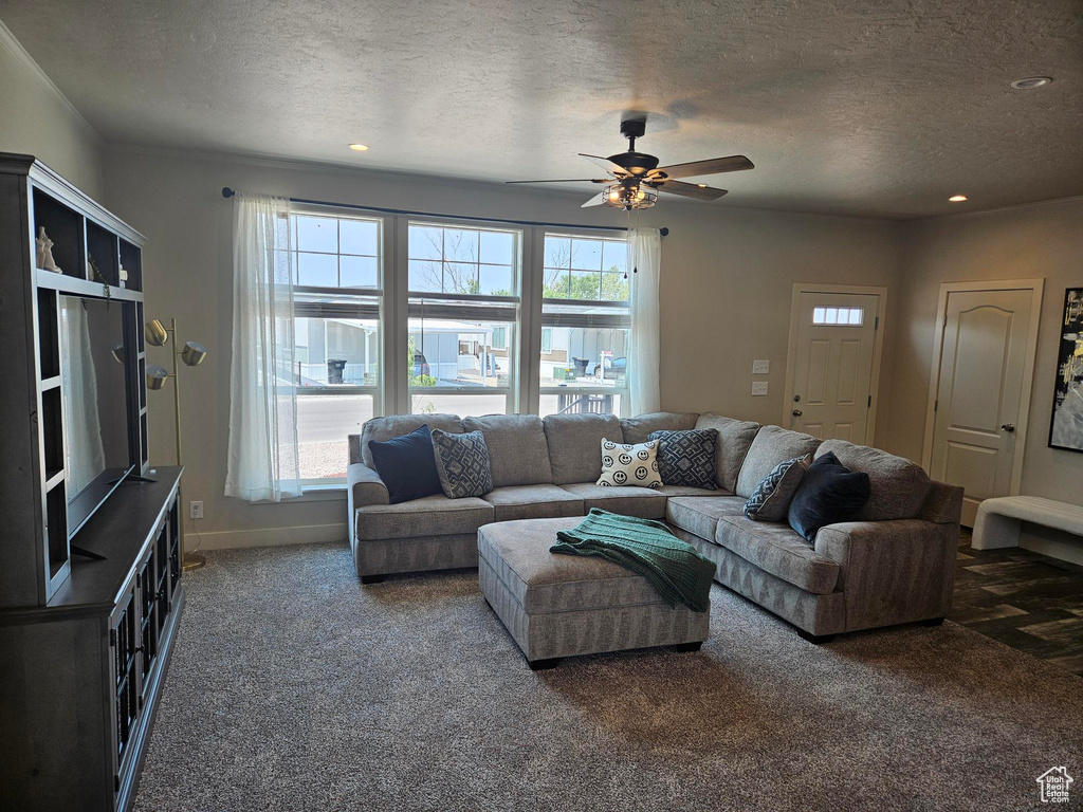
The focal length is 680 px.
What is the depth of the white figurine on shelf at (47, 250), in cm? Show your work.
Opposite edges: (40, 226), (54, 273)
True span ≈ 15.6 cm
Apparent span = √((54 - 40)² + (273 - 226)²) = 49 px
Depth = focal length × true span / apparent span = 680 × 15.6 / 49 = 216.5 cm
